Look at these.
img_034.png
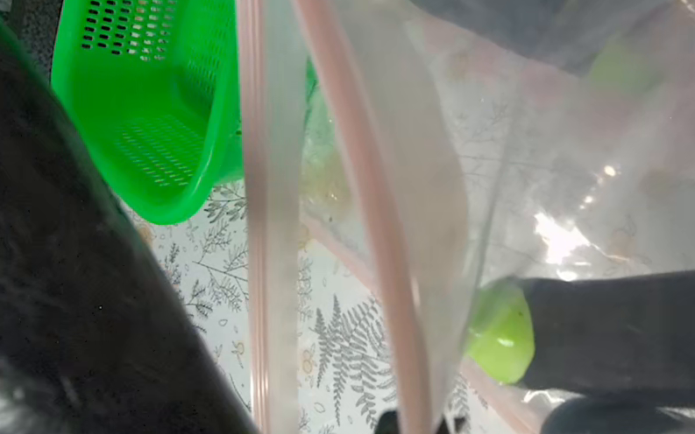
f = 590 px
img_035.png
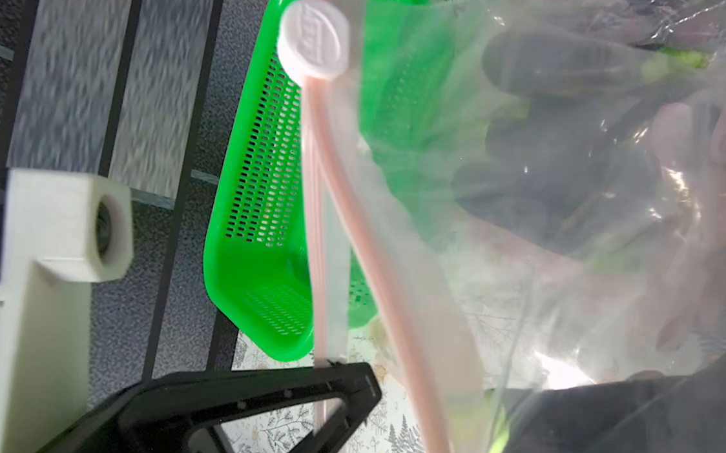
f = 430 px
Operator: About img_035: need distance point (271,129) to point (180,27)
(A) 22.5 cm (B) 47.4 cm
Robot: A
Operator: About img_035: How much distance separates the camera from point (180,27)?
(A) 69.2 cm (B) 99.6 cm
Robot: A
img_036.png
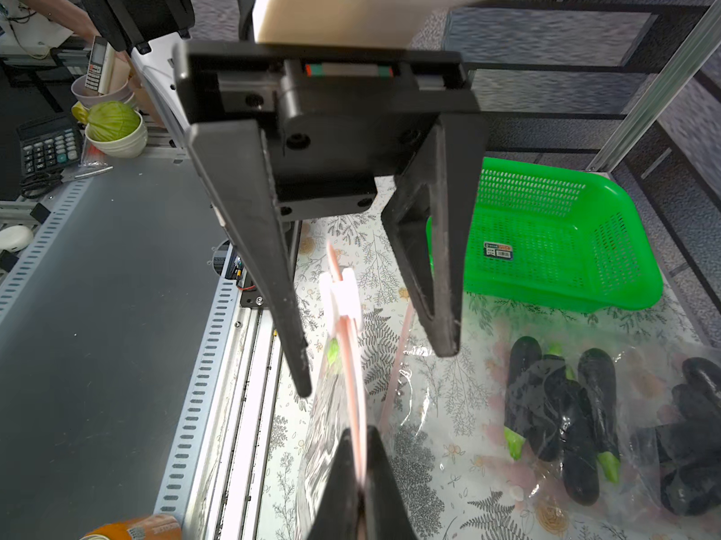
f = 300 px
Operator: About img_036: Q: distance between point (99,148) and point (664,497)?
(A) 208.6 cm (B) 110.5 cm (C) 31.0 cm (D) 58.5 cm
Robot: B
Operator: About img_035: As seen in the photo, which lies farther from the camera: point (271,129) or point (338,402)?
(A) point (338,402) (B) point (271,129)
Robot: B
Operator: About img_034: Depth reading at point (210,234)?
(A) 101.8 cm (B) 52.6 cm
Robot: B
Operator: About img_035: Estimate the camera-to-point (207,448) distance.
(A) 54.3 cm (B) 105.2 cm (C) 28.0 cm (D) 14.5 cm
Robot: D
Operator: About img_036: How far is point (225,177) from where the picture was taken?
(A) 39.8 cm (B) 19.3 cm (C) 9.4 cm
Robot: C
